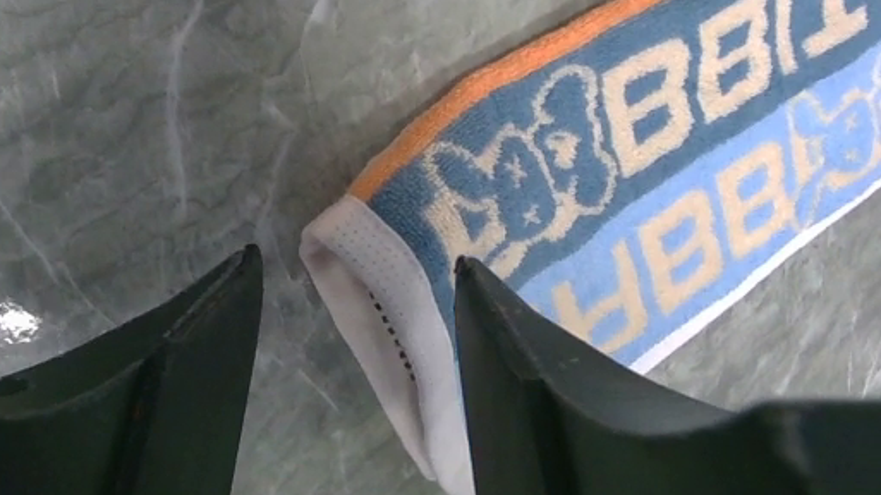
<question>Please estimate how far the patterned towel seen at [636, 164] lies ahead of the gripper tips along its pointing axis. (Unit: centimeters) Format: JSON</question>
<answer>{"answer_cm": 7.0}</answer>
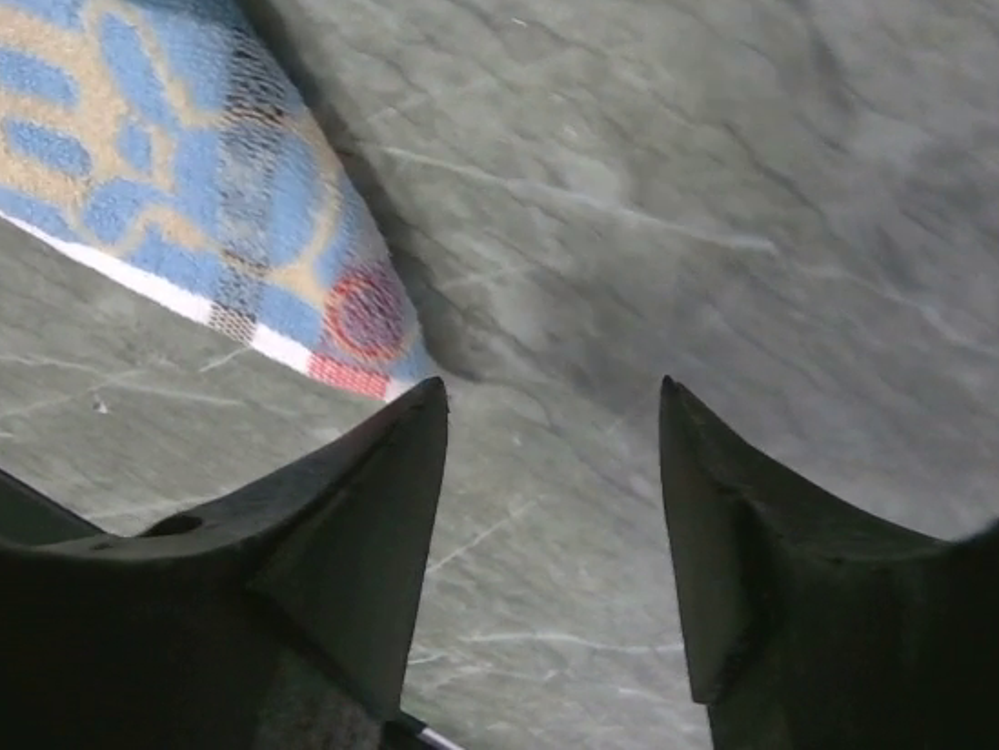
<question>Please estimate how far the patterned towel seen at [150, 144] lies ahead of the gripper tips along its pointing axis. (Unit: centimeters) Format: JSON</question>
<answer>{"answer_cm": 3.5}</answer>
